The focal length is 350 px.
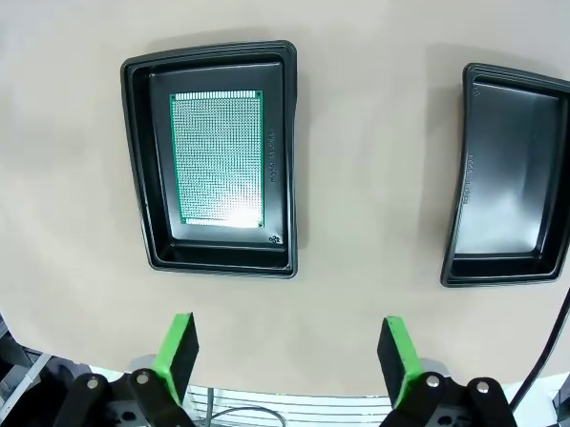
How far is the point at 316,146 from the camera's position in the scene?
0.275 m

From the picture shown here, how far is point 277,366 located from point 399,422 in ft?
1.063

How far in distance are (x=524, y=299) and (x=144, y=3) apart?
0.485 metres

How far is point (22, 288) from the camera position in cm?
37.9

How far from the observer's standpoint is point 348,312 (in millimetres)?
332

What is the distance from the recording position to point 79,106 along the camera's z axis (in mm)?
278

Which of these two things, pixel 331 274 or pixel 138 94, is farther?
pixel 331 274

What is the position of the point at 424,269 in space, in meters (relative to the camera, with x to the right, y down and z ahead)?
(0.134, 0.053, 0.306)

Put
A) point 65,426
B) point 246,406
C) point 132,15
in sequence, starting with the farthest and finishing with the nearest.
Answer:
point 246,406 → point 132,15 → point 65,426

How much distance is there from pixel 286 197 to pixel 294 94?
8.0 cm

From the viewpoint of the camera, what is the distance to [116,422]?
0.282ft

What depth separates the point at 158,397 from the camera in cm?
8.1

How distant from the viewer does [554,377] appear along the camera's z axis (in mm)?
496

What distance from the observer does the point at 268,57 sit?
0.237m

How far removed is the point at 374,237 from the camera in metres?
0.300

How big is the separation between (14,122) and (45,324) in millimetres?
296

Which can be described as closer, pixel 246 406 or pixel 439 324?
pixel 439 324

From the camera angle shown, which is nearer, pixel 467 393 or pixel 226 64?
pixel 467 393

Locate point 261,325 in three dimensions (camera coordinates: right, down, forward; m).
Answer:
(-0.025, 0.119, 0.348)

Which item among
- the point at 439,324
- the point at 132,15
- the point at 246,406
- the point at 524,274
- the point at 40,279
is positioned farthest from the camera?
the point at 246,406

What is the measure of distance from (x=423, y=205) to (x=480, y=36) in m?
0.158

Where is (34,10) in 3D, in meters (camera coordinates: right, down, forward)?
(-0.261, -0.218, 0.241)

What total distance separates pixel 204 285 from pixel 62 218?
18.2 cm
